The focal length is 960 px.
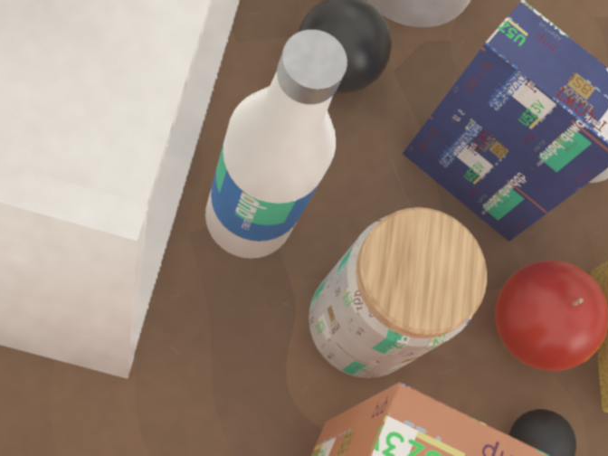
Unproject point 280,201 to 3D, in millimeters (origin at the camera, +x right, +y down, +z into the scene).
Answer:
(-13, -15, 537)

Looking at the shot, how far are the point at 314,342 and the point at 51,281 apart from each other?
0.860ft

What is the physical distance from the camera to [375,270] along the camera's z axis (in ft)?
1.68

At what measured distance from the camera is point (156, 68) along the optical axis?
1.126 feet

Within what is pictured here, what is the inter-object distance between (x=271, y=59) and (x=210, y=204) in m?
0.14

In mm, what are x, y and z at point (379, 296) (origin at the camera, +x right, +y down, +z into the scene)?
(40, 36, 509)

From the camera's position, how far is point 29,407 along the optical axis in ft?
1.95

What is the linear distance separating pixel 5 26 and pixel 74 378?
31.5 cm

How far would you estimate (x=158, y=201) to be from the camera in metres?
0.63

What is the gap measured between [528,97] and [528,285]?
13.3cm

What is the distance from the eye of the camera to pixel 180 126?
652 mm

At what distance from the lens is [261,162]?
505 mm

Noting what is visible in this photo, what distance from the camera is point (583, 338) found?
60.7cm

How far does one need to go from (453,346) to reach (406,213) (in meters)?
0.16

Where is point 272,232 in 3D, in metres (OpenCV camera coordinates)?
(-0.019, 0.003, 0.596)

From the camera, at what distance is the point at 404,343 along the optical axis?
52.4 centimetres

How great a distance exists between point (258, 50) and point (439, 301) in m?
0.27

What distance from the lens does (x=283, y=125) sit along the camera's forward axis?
1.563 ft
